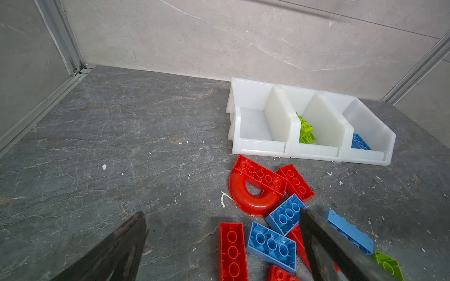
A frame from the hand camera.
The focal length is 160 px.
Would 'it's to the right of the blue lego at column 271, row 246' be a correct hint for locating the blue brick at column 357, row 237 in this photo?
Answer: yes
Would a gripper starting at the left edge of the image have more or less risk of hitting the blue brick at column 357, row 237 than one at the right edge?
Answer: less
